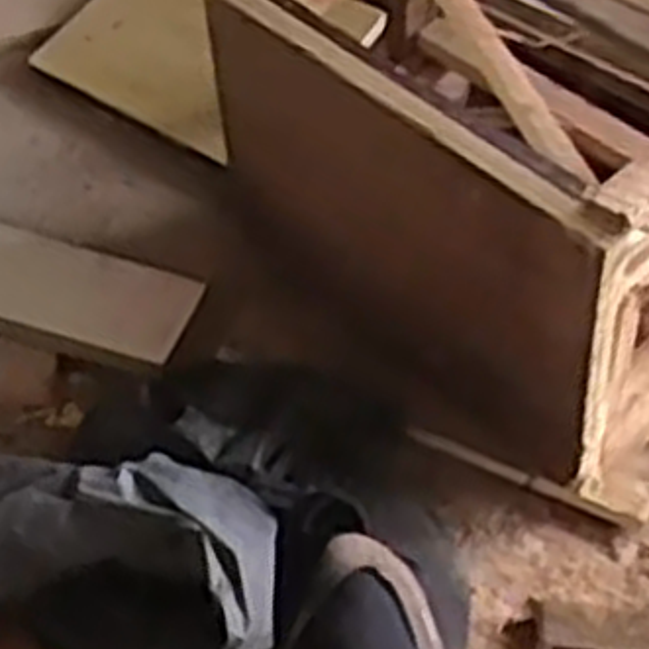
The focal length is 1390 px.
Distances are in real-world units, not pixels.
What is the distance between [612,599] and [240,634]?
0.913ft

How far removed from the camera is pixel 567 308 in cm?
76.2

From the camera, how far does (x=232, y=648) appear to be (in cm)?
69.3

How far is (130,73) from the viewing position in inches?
44.76

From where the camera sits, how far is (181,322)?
0.937 meters

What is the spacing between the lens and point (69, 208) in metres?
1.033

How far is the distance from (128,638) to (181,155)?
448 mm

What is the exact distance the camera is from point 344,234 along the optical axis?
34.70 inches

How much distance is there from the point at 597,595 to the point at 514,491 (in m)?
0.079

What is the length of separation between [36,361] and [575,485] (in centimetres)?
35.0

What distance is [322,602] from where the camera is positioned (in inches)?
28.83

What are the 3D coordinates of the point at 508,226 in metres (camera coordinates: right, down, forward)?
(0.097, -0.052, 0.751)

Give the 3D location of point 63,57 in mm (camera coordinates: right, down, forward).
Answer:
(-213, -218, 1113)

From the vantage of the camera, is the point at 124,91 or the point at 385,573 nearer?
the point at 385,573

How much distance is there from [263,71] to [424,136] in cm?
14.2

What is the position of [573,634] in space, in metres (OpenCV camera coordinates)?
(0.140, 0.175, 0.815)

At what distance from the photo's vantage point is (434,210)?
794mm

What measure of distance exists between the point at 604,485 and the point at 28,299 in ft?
1.269

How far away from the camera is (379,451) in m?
0.873
